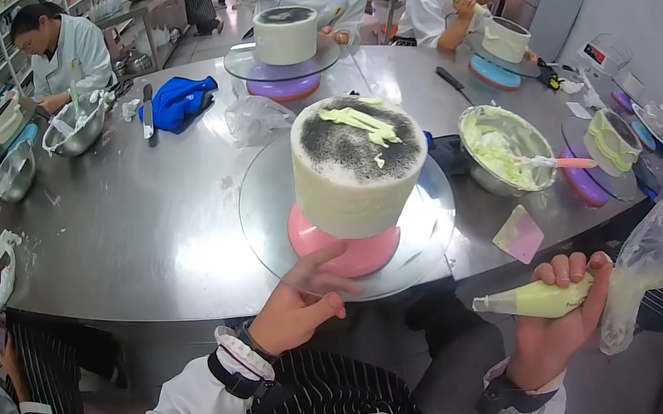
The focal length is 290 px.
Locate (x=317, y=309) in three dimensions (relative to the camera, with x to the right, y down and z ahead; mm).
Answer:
(-15, 108, 291)

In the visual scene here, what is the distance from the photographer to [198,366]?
30.5cm

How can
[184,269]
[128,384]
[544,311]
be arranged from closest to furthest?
[544,311] → [184,269] → [128,384]

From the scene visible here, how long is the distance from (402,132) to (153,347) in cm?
118.5

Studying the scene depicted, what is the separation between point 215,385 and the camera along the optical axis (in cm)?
28.3

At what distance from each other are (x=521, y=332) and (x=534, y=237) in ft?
1.05

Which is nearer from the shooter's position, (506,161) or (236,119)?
(506,161)

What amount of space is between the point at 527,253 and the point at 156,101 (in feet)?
3.01

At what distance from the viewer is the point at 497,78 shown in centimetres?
80.8

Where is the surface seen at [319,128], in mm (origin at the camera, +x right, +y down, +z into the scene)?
(-13, -85, 305)

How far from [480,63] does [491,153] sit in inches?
20.43

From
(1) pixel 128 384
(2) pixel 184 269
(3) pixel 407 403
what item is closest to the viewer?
(2) pixel 184 269

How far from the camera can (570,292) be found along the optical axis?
0.614 feet

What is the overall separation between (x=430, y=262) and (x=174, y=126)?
2.021 feet

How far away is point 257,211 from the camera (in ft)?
1.60

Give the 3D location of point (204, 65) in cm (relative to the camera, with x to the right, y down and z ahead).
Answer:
(-42.6, -45.8, 80.1)

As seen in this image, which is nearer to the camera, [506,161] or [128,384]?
[506,161]

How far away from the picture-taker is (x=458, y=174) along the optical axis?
54.8 cm

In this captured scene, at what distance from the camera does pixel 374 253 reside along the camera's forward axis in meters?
0.42

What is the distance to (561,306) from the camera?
0.19 meters

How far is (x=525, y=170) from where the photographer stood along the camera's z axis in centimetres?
53.4

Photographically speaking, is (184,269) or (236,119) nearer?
(184,269)

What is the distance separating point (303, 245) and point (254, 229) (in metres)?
0.10
